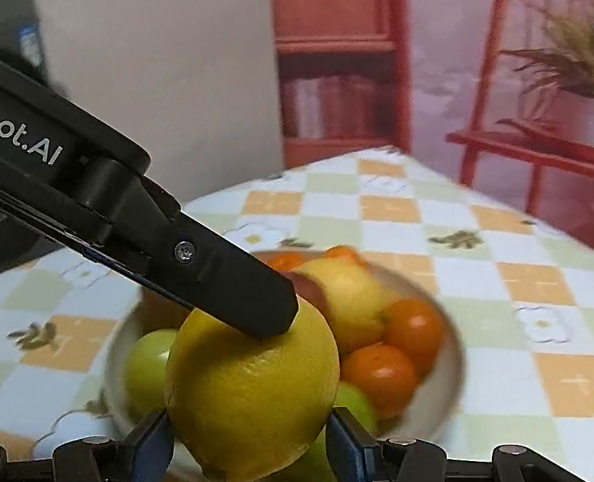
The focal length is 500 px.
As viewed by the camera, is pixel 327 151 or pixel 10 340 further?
pixel 327 151

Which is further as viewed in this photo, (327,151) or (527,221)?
(327,151)

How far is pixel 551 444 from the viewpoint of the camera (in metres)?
0.232

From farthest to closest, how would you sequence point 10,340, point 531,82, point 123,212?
1. point 531,82
2. point 10,340
3. point 123,212

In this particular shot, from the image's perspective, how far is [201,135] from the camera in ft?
3.969

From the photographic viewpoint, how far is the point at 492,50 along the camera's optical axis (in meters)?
0.725

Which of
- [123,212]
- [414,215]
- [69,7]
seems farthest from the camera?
[69,7]

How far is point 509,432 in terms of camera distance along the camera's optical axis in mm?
242

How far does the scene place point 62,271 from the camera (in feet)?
1.285

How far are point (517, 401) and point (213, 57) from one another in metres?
1.044

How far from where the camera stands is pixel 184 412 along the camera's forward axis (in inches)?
4.72

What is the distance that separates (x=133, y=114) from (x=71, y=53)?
23.5cm

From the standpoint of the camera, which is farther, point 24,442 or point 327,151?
point 327,151

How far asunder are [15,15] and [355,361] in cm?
119.8

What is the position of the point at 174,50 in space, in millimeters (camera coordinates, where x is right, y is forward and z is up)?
(-279, 1109, 457)

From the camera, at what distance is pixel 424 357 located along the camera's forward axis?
0.264m

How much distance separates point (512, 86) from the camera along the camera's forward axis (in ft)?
2.456

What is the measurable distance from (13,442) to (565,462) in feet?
1.005

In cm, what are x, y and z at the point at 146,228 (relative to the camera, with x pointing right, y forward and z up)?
(-3.2, 10.3, 0.3)

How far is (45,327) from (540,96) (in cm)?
78.5

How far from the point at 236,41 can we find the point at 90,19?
1.232 ft

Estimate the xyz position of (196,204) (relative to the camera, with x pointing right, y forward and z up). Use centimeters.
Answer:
(-9.9, 49.6, 3.8)

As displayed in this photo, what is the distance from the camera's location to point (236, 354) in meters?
0.120
